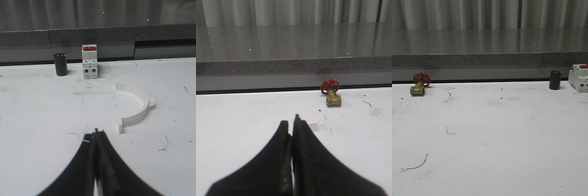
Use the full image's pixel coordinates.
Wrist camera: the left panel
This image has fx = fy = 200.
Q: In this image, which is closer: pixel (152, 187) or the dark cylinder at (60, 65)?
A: pixel (152, 187)
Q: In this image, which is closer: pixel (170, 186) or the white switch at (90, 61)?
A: pixel (170, 186)
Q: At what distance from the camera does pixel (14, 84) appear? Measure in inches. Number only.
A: 19
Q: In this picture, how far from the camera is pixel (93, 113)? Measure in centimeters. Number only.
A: 38
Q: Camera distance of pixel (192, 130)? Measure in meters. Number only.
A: 0.34
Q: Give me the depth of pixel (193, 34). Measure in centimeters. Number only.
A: 51
